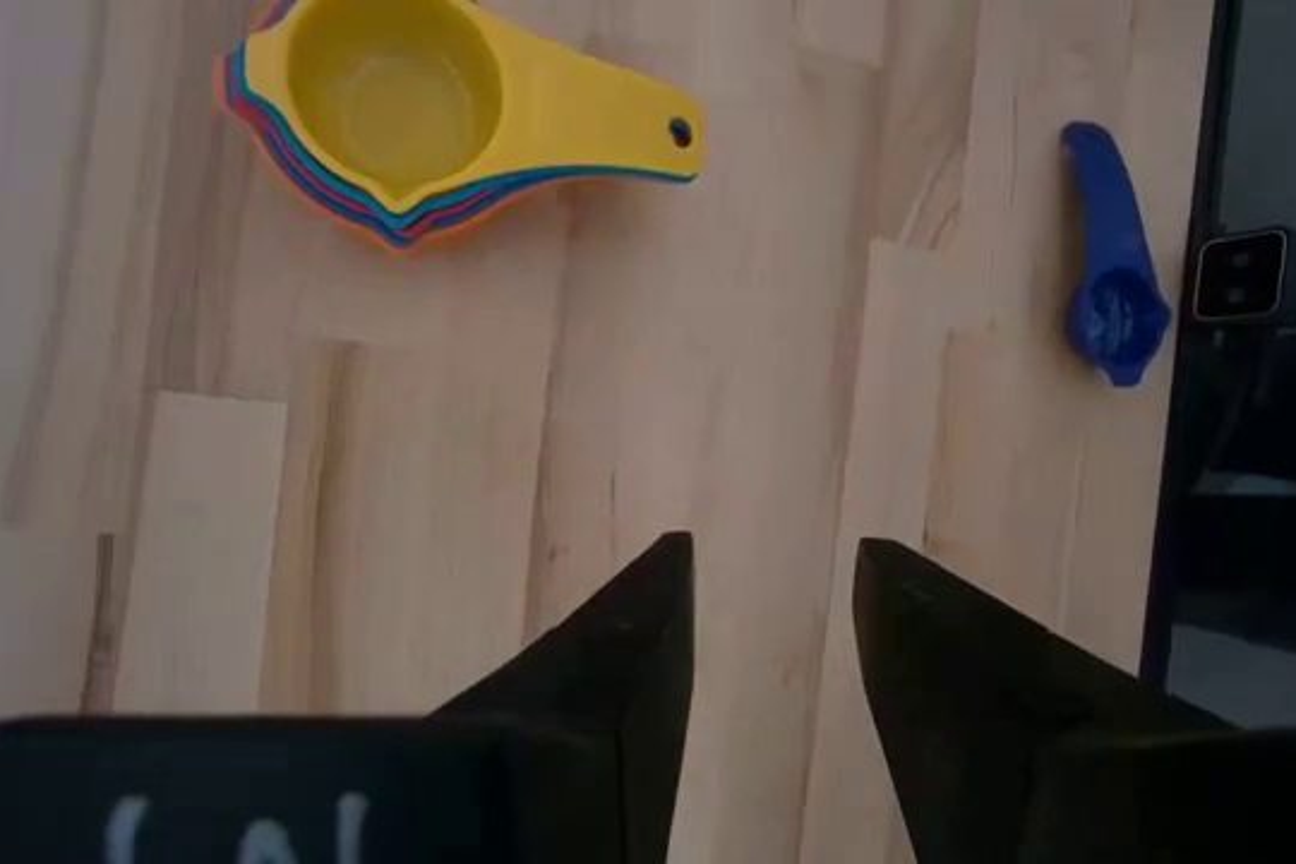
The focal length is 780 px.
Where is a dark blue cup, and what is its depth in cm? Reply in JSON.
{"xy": [1112, 250], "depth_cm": 38.1}
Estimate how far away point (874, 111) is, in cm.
35.7
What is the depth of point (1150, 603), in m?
0.428
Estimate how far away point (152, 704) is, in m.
0.272
